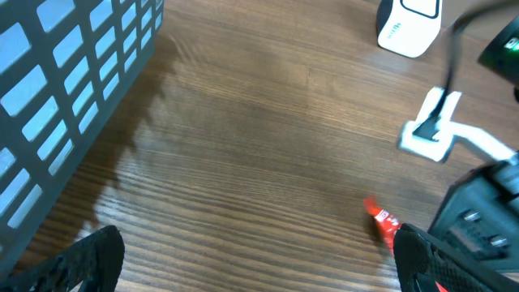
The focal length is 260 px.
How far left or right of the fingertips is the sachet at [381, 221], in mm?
right 120
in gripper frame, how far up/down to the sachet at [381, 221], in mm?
down 108
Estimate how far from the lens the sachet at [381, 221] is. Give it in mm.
258
